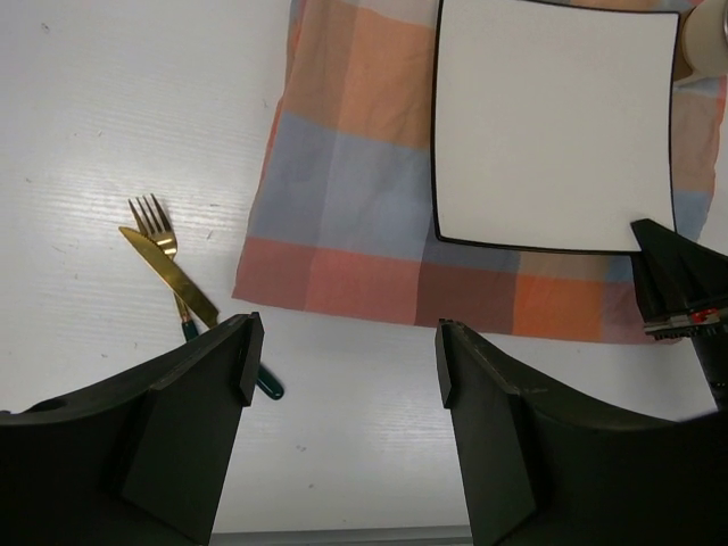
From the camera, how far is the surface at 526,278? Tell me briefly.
Estimated at 44.6 cm.
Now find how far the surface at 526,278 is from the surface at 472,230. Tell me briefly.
About 11.4 cm apart.
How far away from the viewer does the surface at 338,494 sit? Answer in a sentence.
The depth is 43.2 cm.
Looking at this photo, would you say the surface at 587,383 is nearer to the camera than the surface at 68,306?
No
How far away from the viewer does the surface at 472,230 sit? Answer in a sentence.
It's about 36.7 cm away.
